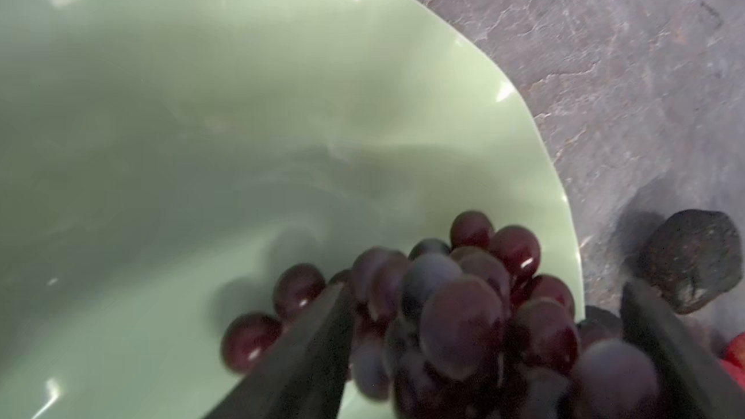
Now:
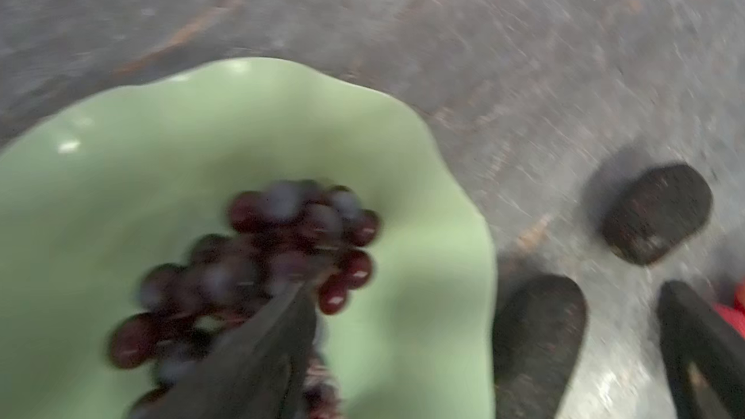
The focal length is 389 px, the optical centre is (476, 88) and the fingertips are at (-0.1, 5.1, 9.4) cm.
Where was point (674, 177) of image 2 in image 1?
[720, 228]
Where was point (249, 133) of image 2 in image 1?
[318, 65]
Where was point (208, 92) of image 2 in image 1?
out of view
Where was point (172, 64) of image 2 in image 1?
out of view
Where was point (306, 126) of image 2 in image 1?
[396, 76]
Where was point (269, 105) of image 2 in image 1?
[362, 37]
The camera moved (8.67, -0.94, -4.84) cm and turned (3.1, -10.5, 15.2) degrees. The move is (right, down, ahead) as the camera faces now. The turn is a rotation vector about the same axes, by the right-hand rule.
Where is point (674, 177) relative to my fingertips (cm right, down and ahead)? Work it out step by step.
Match in image 1: (720, 228)
Lens distortion: small
Without the rotation = (720, 228) rotated by (-3.1, 10.5, -15.2) degrees = (878, 184)
Disparity in x = 878 - 674 = 204 px
Pixels from centre = 878 - 476 = 402 px
Depth = (focal length * move right - pixels from centre * move ahead) / disparity = (389 * 8.67 - 402 * (-4.84)) / 204 = (3372.63 - (-1945.68)) / 204 = 5318.31 / 204 = 26.1 cm
Right of the camera ≈ 13.3 cm
Down from the camera ≈ 5.6 cm
Offset = (right, down, depth) - fingertips = (13.3, 5.6, 26.1) - (-0.1, 5.1, 9.4) = (13.4, 0.5, 16.7) cm
Between the fingers? no
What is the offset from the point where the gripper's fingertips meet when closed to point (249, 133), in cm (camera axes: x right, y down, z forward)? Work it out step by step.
Match in image 1: (318, 65)
Lens distortion: small
Without the rotation = (318, 65) rotated by (-3.1, 10.5, -15.2) degrees = (398, 117)
Disparity in x = 398 - 249 = 149 px
Pixels from centre = 398 - 476 = -78 px
Depth = (focal length * move right - pixels from centre * move ahead) / disparity = (389 * 8.67 - (-78) * (-4.84)) / 149 = (3372.63 - 377.52) / 149 = 2995.11 / 149 = 20.1 cm
Right of the camera = (x - centre x) * depth / focal length = (249 - 476) * 20.1 / 389 = -11.7 cm
Down from the camera = (y - centre y) * depth / focal length = (133 - 88) * 20.1 / 389 = 2.3 cm
Offset = (right, down, depth) - fingertips = (-11.7, 2.3, 20.1) - (-0.1, 5.1, 9.4) = (-11.6, -2.8, 10.7) cm
Between the fingers? no
